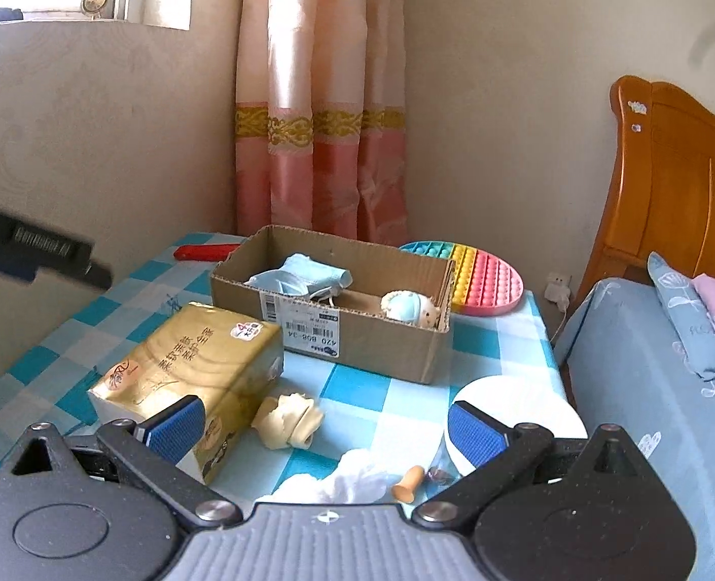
lens-to-surface at (219, 291) distance: 34.4 centimeters.
the surface at (449, 477) or the surface at (332, 31) farther away: The surface at (332, 31).
the surface at (351, 92) range from camera: 61.2 centimeters.
farther item, the surface at (463, 289) vs the surface at (250, 153): The surface at (250, 153).
d(the surface at (250, 153), the surface at (449, 477)): 64.3 centimeters.
the surface at (350, 130) camera depth: 64.8 centimeters.
